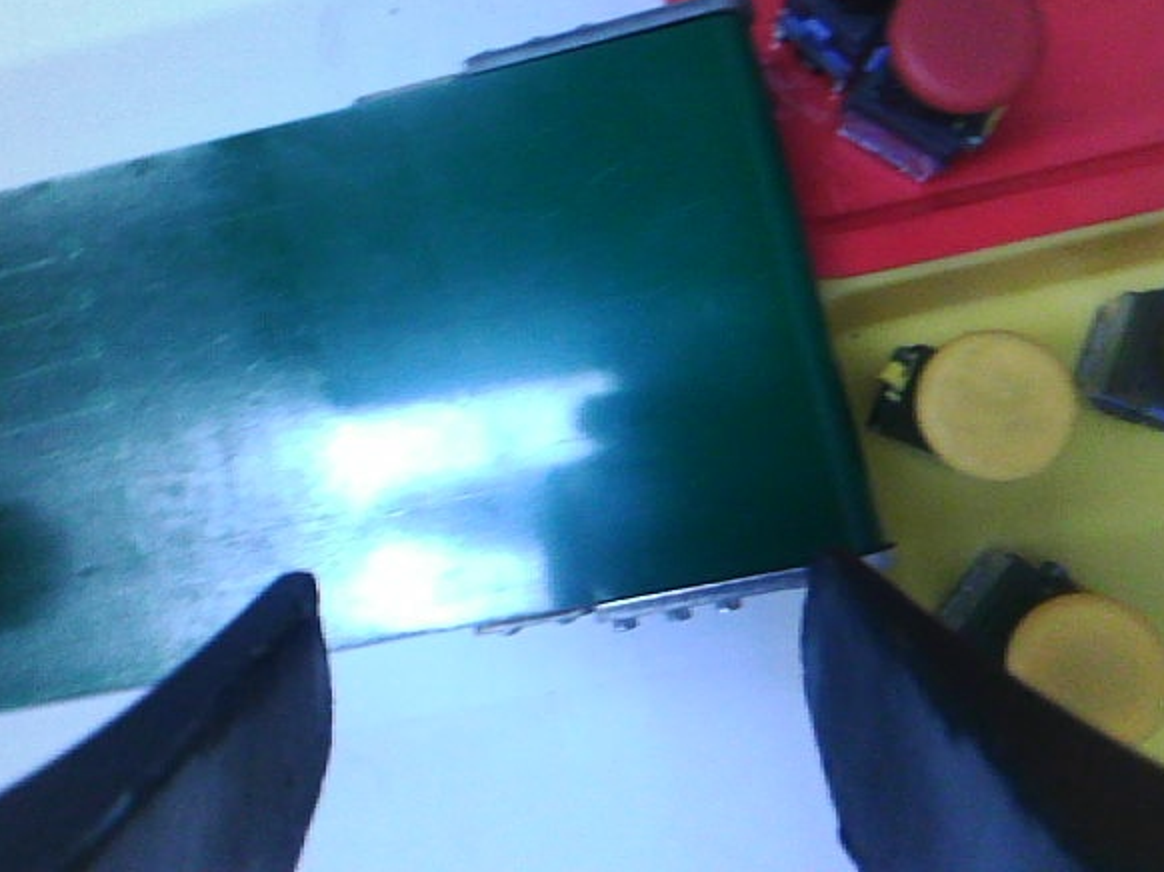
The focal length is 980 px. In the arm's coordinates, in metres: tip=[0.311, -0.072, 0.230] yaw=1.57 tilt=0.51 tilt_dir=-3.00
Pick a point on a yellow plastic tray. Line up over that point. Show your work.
Yellow plastic tray: at (1113, 511)
Where the gripper would land: (619, 569)
Gap right in the picture ~ 0.154 m
Gap up in the picture ~ 0.012 m
Picture right, in the arm's axes = (cos(yaw), sin(yaw)) = (cos(1.57), sin(1.57)) = (0.001, 1.000)
Picture up, in the arm's axes = (-sin(yaw), cos(yaw)) = (-1.000, 0.001)
Move = gap right * picture right + gap up * picture up = 0.154 * (0.001, 1.000) + 0.012 * (-1.000, 0.001) = (-0.012, 0.154) m
Target = tip + move = (0.311, -0.072) + (-0.012, 0.154) = (0.299, 0.082) m
Distance to move = sqrt((-0.012)**2 + 0.154**2) = 0.154 m
Lined up before moving (within 0.02 m)? 0.154 >= 0.02, so no
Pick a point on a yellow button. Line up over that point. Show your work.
Yellow button: at (1083, 647)
Where the gripper would land: (619, 569)
Gap right in the picture ~ 0.111 m
Gap up in the picture ~ -0.020 m
Picture right, in the arm's axes = (cos(yaw), sin(yaw)) = (cos(1.57), sin(1.57)) = (0.001, 1.000)
Picture up, in the arm's axes = (-sin(yaw), cos(yaw)) = (-1.000, 0.001)
Move = gap right * picture right + gap up * picture up = 0.111 * (0.001, 1.000) + (-0.020) * (-1.000, 0.001) = (0.020, 0.111) m
Target = tip + move = (0.311, -0.072) + (0.020, 0.111) = (0.331, 0.039) m
Distance to move = sqrt(0.020**2 + 0.111**2) = 0.113 m
Lined up before moving (within 0.02 m)? 0.113 >= 0.02, so no
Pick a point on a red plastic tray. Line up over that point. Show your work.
Red plastic tray: at (1101, 141)
Where the gripper would land: (619, 569)
Gap right in the picture ~ 0.156 m
Gap up in the picture ~ 0.129 m
Picture right, in the arm's axes = (cos(yaw), sin(yaw)) = (cos(1.57), sin(1.57)) = (0.001, 1.000)
Picture up, in the arm's axes = (-sin(yaw), cos(yaw)) = (-1.000, 0.001)
Move = gap right * picture right + gap up * picture up = 0.156 * (0.001, 1.000) + 0.129 * (-1.000, 0.001) = (-0.129, 0.156) m
Target = tip + move = (0.311, -0.072) + (-0.129, 0.156) = (0.182, 0.084) m
Distance to move = sqrt((-0.129)**2 + 0.156**2) = 0.202 m
Lined up before moving (within 0.02 m)? 0.202 >= 0.02, so no
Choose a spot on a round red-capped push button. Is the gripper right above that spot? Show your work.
Round red-capped push button: at (967, 31)
Where the gripper would land: (619, 569)
Gap right in the picture ~ 0.092 m
Gap up in the picture ~ 0.133 m
Picture right, in the arm's axes = (cos(yaw), sin(yaw)) = (cos(1.57), sin(1.57)) = (0.001, 1.000)
Picture up, in the arm's axes = (-sin(yaw), cos(yaw)) = (-1.000, 0.001)
Move = gap right * picture right + gap up * picture up = 0.092 * (0.001, 1.000) + 0.133 * (-1.000, 0.001) = (-0.133, 0.092) m
Target = tip + move = (0.311, -0.072) + (-0.133, 0.092) = (0.178, 0.020) m
Distance to move = sqrt((-0.133)**2 + 0.092**2) = 0.162 m
Lined up (within 0.02 m)? 0.162 >= 0.02, so no
